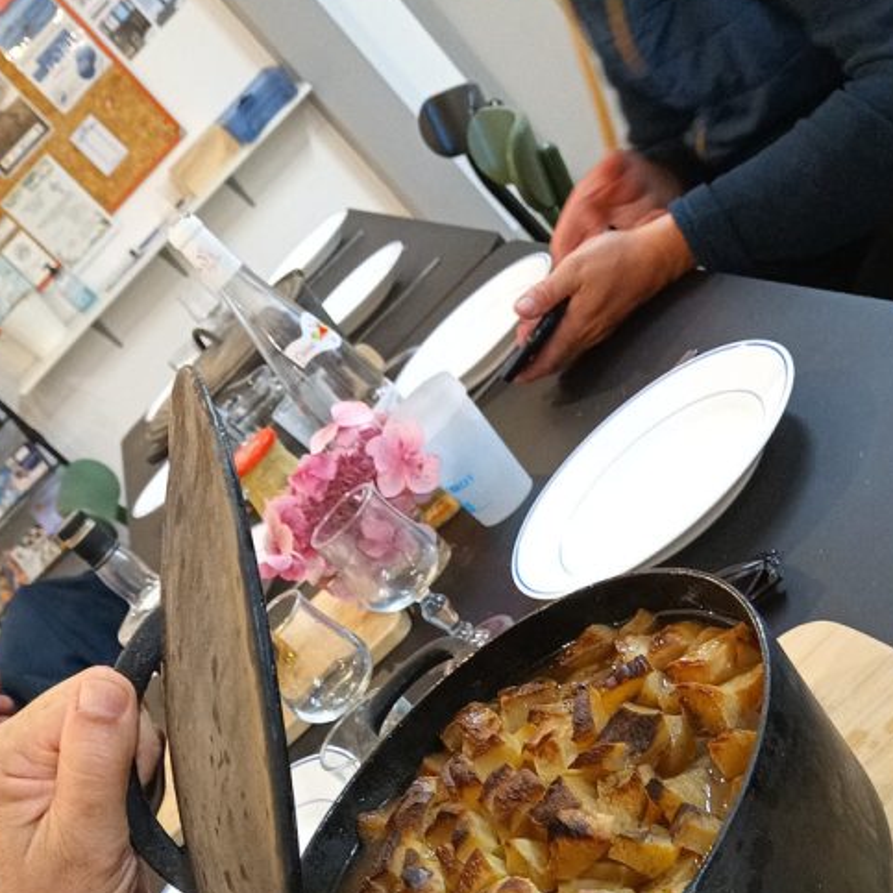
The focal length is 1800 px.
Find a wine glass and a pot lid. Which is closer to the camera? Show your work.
Wine glass: at (392, 564), depth ≈ 118.4 cm
Pot lid: at (233, 746), depth ≈ 70.3 cm
Depths: 70.3 < 118.4
Answer: pot lid
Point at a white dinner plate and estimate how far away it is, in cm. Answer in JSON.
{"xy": [653, 472], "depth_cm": 110.5}
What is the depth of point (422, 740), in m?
0.929
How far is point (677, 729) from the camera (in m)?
0.799
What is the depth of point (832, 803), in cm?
75.7
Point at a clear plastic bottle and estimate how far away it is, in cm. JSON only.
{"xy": [283, 331], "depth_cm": 150.5}
